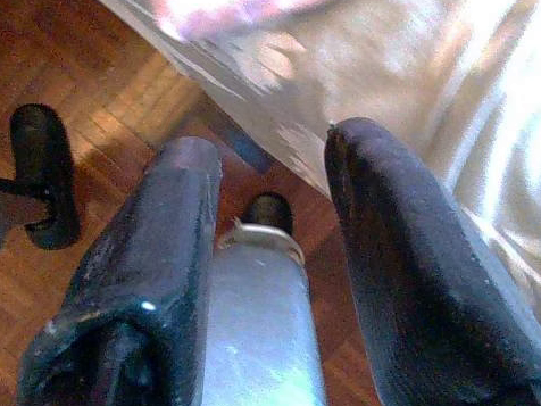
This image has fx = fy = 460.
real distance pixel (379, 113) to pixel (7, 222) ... 411 millimeters
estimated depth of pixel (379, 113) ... 216 millimeters
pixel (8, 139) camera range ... 631 millimeters
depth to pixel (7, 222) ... 462 millimeters
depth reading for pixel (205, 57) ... 266 millimeters
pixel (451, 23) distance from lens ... 181 millimeters
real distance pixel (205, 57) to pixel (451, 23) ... 143 millimeters
